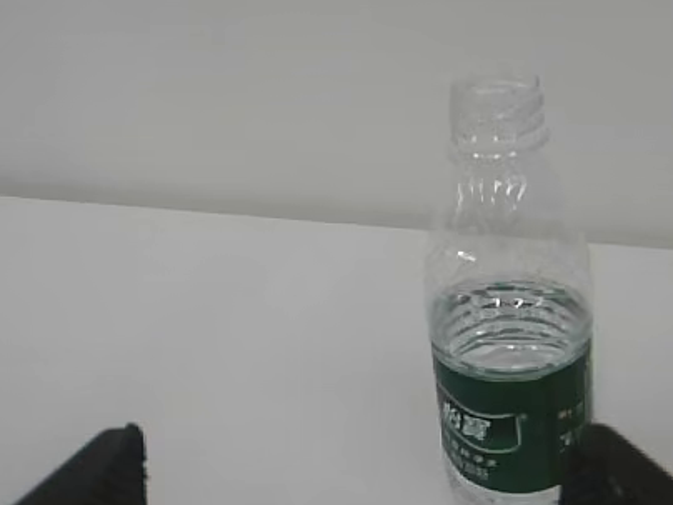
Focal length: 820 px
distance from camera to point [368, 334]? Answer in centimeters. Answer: 45.5 centimeters.
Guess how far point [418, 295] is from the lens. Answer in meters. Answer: 0.480 meters.
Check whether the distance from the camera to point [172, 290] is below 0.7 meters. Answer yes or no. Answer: Yes.
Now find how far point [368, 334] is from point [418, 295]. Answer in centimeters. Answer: 4.4 centimeters.
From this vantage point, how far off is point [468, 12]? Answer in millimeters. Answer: 471 millimeters.
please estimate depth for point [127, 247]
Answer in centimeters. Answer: 57.8 centimeters.
